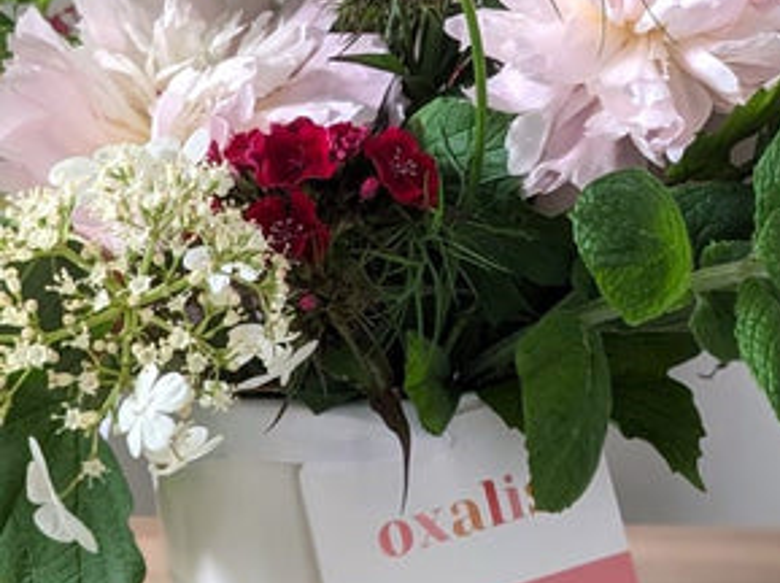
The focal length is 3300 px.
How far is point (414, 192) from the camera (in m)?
0.695
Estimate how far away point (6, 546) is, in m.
0.728
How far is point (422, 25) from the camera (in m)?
0.753
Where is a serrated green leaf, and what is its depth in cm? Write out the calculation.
Position in the image: (562, 406)
Edge pixels: (560, 309), (562, 508)
Apparent size = √((562 - 560)² + (508 - 309)²) = 199 px
True size ≈ 4.3 cm
Depth = focal length · true size / apparent size = 3300 · 4.3 / 199 = 71.3 cm
